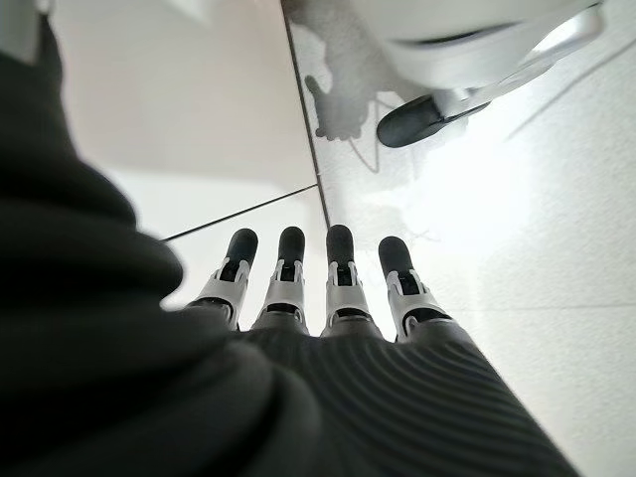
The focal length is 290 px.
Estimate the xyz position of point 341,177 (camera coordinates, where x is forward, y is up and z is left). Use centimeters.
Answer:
(61.9, 13.2, -10.4)

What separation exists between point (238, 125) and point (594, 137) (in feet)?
1.727

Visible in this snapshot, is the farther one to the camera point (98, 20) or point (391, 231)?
point (391, 231)

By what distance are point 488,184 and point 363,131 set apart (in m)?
0.244

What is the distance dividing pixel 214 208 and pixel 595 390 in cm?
74.8

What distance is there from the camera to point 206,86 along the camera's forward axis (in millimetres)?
289

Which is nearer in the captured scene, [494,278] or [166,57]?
[166,57]

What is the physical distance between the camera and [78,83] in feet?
0.583

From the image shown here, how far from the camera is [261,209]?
1.154 feet

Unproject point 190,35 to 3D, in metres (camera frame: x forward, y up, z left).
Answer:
(0.278, 0.193, 0.095)

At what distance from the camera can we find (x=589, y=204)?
45.7cm

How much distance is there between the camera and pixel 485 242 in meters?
0.532

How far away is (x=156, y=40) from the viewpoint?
0.239 m

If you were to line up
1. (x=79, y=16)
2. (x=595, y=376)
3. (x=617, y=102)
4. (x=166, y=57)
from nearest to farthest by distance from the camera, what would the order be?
(x=79, y=16) → (x=166, y=57) → (x=617, y=102) → (x=595, y=376)

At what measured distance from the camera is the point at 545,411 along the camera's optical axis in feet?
1.855

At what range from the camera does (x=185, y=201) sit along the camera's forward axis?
0.796 feet

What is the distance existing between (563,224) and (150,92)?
0.614 meters

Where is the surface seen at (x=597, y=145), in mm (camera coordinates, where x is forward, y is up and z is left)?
(435, 143, -462)

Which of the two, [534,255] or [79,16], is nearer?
[79,16]

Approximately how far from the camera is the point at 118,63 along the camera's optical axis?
0.673ft

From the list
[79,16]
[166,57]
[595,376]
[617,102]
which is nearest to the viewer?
[79,16]

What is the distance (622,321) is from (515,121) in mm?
387

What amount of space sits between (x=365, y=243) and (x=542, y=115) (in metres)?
0.354
